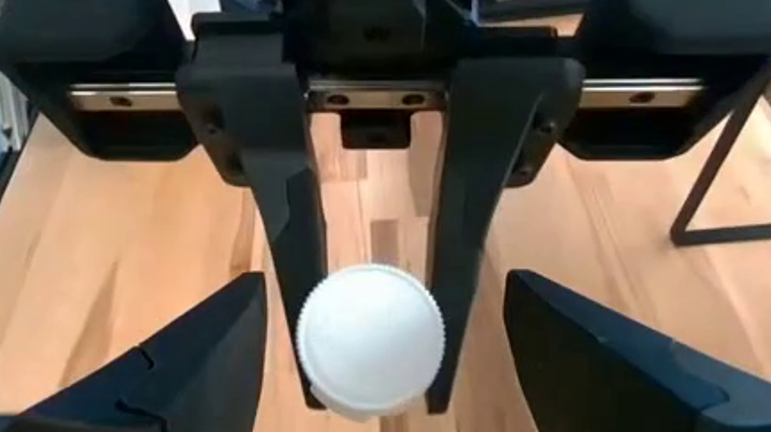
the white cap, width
approx. 2.6 cm

